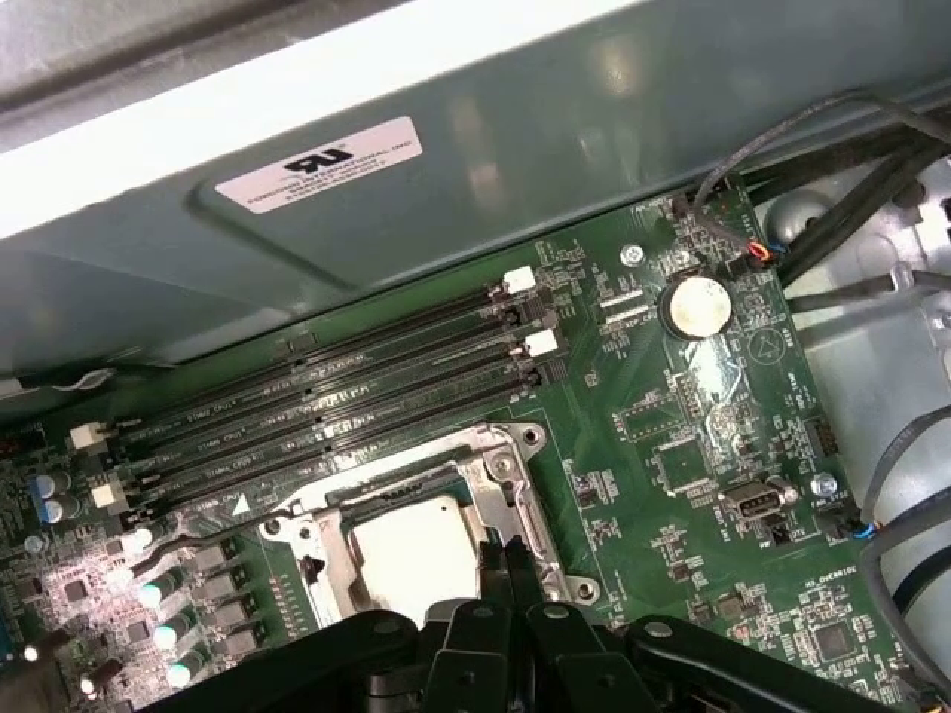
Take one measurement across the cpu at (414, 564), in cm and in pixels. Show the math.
Real size ≈ 3.8 cm
Edges: (366, 585), (471, 541)
Size in pixels = sqrt((471 - 366)^2 + (585 - 541)^2) = 114 px
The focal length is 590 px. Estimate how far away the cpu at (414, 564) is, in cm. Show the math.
Depth = focal length * real size / size in pixels = 590 * 3.8 / 114 = 19.7 cm
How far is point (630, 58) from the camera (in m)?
0.09
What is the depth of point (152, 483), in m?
0.20
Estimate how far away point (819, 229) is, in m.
0.21
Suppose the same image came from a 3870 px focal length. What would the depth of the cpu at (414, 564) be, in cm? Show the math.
Depth = focal length * real size / size in pixels = 3870 * 3.8 / 114 = 129.0 cm
